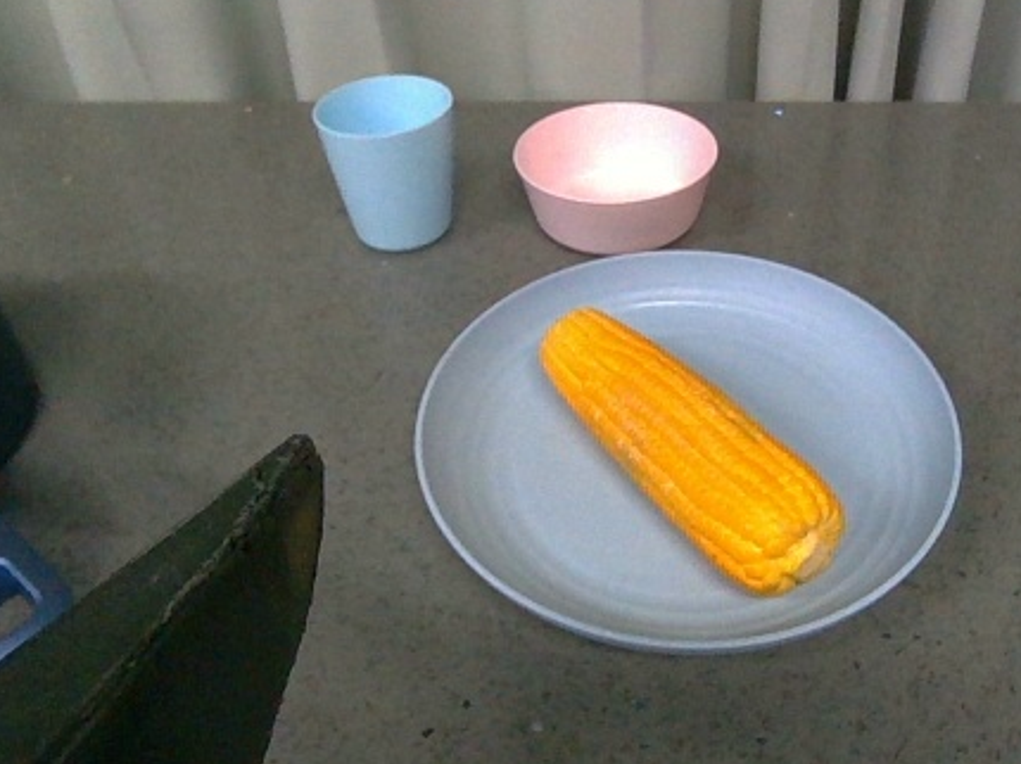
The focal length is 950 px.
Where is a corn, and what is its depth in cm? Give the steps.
Location: (734, 489)
Opposite edges: (643, 491), (732, 402)
Size in the image = sqrt((732 - 643)^2 + (491 - 402)^2) = 126 px
True size ≈ 4.8 cm
Depth = focal length * true size / size in the image = 950 * 4.8 / 126 = 36.2 cm
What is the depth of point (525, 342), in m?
0.45
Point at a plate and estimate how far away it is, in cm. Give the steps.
Location: (528, 501)
Opposite edges: (416, 451), (960, 451)
Size in the image = 960 - 416 = 544 px
True size ≈ 21.6 cm
Depth = focal length * true size / size in the image = 950 * 21.6 / 544 = 37.7 cm
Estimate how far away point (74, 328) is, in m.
0.49
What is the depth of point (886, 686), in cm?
32.2
